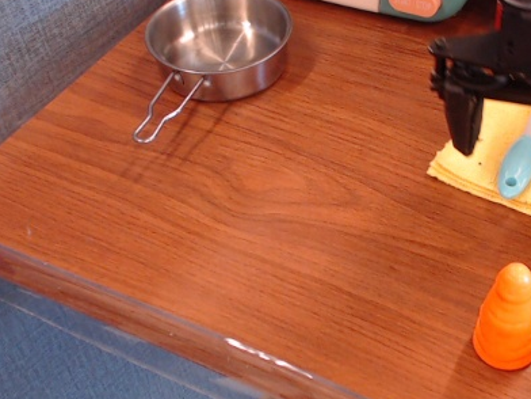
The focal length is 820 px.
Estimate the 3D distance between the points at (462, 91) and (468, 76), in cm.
1.0
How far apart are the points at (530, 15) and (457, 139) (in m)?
0.091
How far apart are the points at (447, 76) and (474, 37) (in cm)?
2.4
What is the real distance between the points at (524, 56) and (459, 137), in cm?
6.7
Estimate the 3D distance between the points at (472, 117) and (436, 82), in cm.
2.7
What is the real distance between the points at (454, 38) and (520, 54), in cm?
4.2
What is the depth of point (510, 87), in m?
0.426
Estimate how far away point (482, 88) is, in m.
0.431
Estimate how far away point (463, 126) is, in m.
0.442
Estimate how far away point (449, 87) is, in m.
0.426
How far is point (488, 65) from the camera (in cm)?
41.2
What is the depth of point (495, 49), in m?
0.419
